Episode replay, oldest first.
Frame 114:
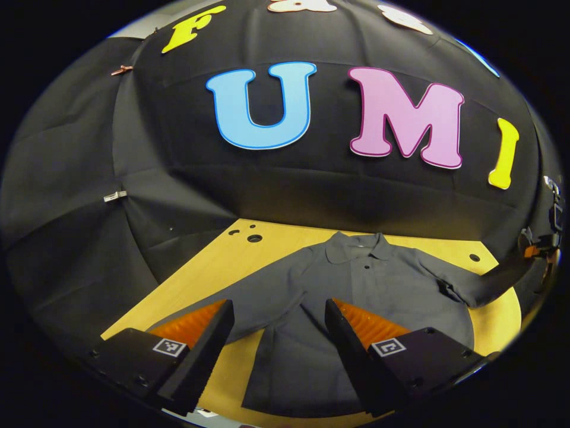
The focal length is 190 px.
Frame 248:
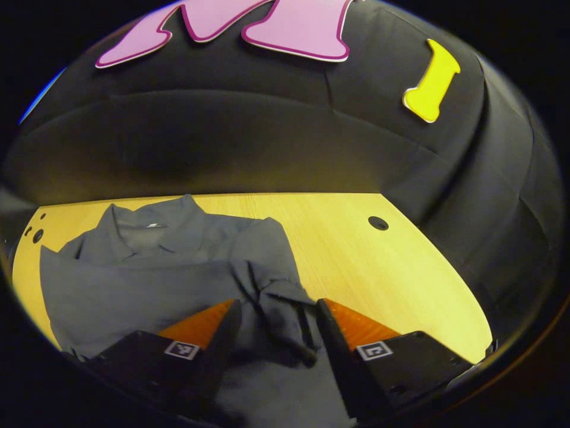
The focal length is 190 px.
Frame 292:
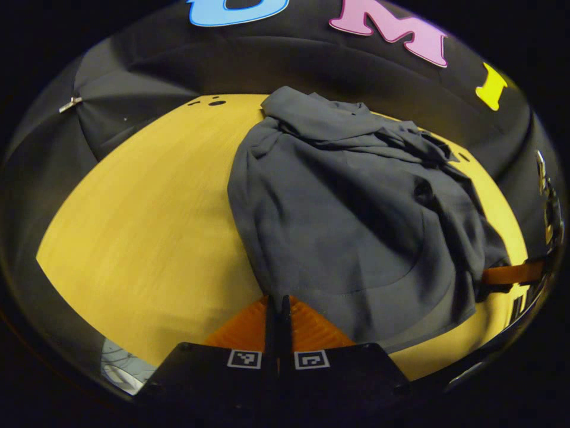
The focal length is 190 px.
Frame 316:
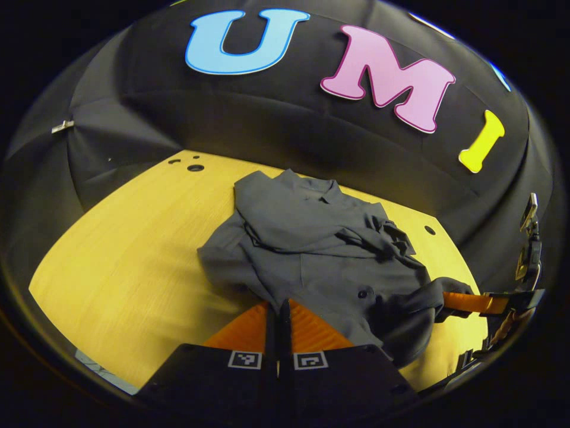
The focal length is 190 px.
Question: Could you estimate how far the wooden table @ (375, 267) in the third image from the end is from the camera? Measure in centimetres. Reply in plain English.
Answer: The depth is 27.1 centimetres.

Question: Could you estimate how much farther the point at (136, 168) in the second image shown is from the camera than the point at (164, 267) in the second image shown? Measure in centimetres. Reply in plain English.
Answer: 3.6 centimetres, approximately.

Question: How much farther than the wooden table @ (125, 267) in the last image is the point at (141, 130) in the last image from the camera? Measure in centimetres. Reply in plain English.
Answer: The point at (141, 130) in the last image is 26.9 centimetres farther back.

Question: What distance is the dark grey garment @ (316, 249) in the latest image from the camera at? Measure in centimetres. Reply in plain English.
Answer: I'd estimate 33.3 centimetres.

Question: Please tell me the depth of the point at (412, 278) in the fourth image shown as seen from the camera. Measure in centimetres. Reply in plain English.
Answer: Its depth is about 30.7 centimetres.

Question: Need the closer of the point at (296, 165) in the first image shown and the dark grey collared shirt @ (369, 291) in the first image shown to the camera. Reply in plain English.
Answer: The closer one is the dark grey collared shirt @ (369, 291) in the first image shown.

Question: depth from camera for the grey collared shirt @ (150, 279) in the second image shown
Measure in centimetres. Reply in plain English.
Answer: Somewhere near 19.0 centimetres.

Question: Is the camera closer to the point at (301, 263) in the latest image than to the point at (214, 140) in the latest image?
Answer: Yes.

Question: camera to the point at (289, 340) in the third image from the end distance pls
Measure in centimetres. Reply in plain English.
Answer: I'd say 15.7 centimetres.

